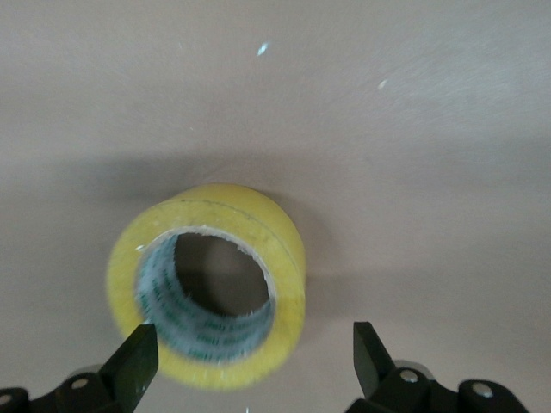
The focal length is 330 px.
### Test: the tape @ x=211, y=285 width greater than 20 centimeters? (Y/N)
N.

